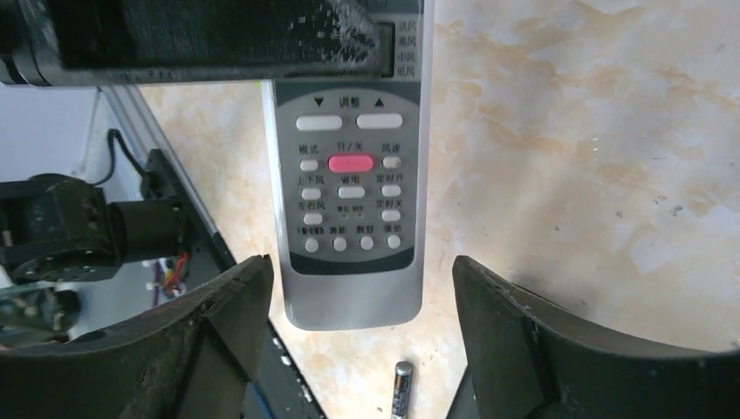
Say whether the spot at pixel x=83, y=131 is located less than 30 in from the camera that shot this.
yes
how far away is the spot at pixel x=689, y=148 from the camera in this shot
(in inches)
~5.7 in
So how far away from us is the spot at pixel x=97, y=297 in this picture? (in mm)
~631 mm
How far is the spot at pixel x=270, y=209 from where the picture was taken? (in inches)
~12.5 in
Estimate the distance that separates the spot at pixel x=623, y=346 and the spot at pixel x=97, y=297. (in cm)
~76.8 cm
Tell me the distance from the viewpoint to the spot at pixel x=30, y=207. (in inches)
~11.6 in
